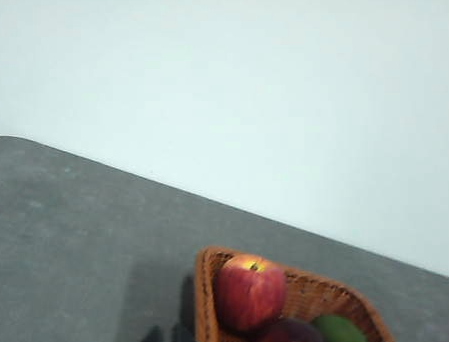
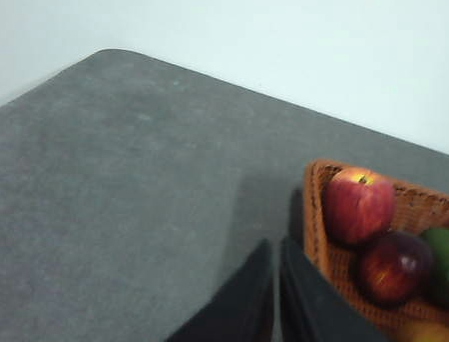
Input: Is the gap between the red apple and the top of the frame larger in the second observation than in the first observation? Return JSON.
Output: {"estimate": "no"}
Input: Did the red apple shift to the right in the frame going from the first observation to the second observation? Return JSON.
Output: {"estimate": "yes"}
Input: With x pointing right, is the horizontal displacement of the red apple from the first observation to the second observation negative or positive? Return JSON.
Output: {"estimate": "positive"}
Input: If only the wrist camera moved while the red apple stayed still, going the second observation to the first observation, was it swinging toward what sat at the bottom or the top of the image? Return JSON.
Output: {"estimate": "the top"}
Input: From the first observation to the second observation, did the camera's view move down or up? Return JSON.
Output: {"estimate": "down"}
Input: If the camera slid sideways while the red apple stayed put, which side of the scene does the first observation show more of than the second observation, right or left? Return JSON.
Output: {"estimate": "right"}
